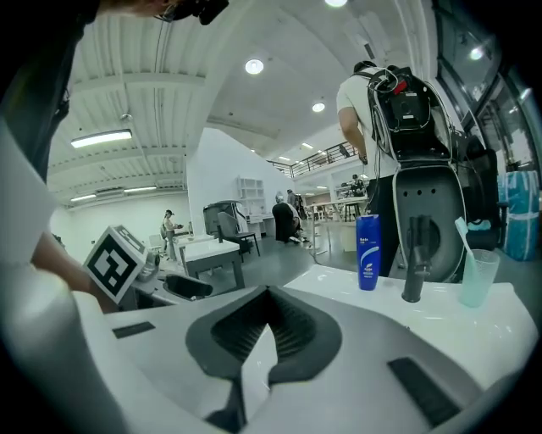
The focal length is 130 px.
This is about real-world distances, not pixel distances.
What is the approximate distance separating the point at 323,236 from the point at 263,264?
1.572 metres

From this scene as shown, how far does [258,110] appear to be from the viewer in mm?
4088

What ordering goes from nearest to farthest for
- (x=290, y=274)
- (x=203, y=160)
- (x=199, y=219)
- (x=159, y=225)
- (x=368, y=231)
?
(x=368, y=231) → (x=290, y=274) → (x=199, y=219) → (x=203, y=160) → (x=159, y=225)

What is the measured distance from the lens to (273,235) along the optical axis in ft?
12.481

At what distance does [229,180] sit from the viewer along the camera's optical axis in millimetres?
3158

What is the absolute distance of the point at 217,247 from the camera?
94.9 centimetres

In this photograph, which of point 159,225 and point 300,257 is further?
point 159,225

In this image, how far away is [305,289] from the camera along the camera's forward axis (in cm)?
31.7

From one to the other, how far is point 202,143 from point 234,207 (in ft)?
6.382

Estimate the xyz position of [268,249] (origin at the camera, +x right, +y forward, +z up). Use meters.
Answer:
(-0.046, 2.431, -0.541)

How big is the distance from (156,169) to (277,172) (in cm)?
383.5

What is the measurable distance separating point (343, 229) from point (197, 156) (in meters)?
2.929

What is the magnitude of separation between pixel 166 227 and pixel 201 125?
8.845ft

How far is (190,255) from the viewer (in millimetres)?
771

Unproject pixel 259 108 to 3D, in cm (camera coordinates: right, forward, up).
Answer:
(-45.1, 400.0, 434.7)

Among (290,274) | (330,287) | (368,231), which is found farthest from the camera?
(290,274)

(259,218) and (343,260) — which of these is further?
(259,218)

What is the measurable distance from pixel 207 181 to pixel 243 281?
8.449 ft

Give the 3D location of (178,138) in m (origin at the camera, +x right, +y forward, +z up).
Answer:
(-1.841, 1.947, 1.645)

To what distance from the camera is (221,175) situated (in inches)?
117.76

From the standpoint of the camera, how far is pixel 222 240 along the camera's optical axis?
3.837 ft

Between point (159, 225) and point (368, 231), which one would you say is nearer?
point (368, 231)

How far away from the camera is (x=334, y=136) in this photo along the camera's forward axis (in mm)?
4700
